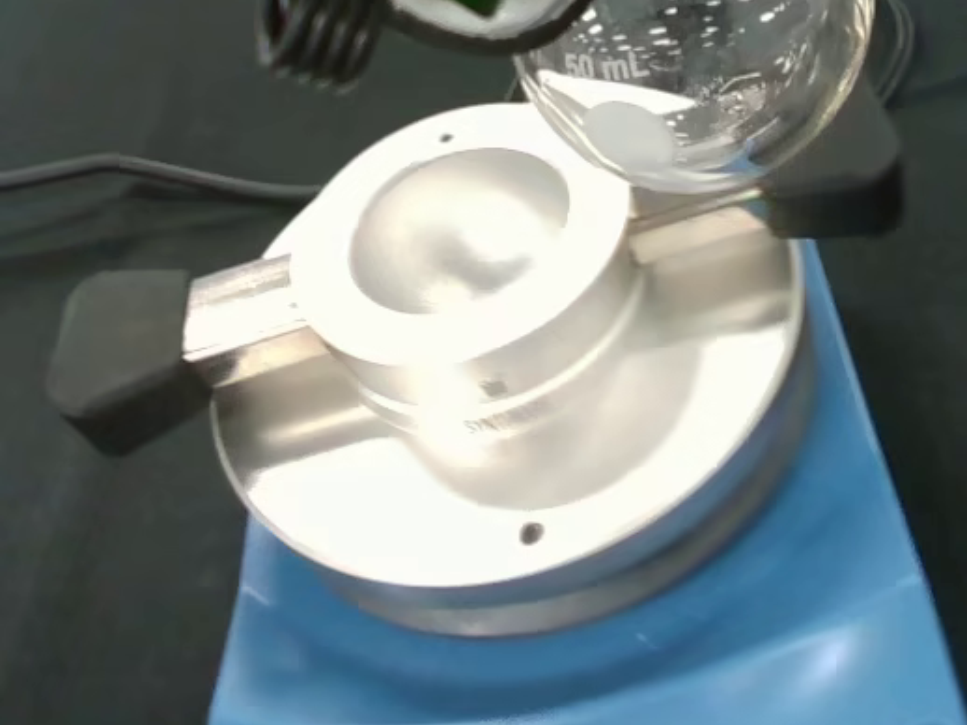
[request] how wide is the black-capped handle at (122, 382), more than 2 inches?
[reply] No.
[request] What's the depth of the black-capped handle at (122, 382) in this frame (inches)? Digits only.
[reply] 9.7
